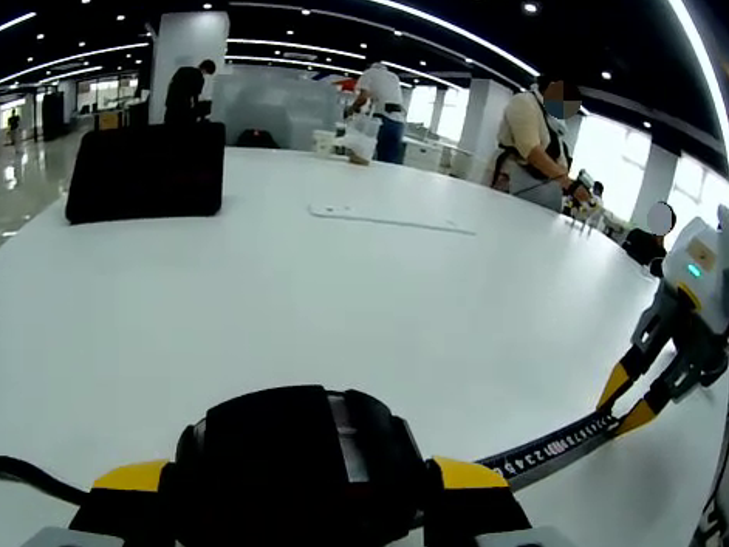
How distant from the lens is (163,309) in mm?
223

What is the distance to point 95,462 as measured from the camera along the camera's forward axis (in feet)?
0.337

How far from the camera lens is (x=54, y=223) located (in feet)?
1.002

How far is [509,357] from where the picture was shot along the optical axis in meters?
0.282

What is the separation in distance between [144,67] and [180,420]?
19.415 ft

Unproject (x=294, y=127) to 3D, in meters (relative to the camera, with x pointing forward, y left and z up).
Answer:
(1.116, 0.238, 0.547)

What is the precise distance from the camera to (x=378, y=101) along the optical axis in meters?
2.668

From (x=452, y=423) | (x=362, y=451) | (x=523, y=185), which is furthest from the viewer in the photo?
(x=523, y=185)

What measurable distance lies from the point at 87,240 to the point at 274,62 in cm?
704.0

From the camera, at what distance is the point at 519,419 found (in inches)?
8.45

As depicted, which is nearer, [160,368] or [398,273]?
[160,368]

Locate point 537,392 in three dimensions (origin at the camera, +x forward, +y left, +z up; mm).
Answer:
(246, -157, -97)

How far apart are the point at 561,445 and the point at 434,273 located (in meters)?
0.250

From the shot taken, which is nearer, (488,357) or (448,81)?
(488,357)

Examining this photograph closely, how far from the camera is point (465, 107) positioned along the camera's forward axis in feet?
19.086

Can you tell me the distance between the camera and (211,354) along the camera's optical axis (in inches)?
7.78

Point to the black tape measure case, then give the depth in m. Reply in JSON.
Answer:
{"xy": [294, 478], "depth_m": 0.064}

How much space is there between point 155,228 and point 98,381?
249mm
